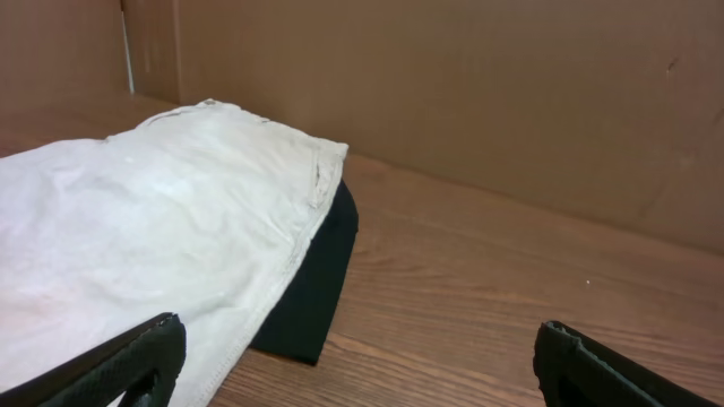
How far sideways must you move the gripper to be aligned with the black garment @ (290, 337)? Reply in plain English.
=> That's 0.057 meters to the left.
What is the projected distance from the fingertips to the black garment @ (290, 337) along the approach direction? Reply in plain English.
=> 0.139 meters from the fingertips.
Q: Based on the wrist camera image, which vertical direction must the end effector shift to point directly at the black garment @ (290, 337)? Reply in plain English.
=> Down, as the camera sees it.
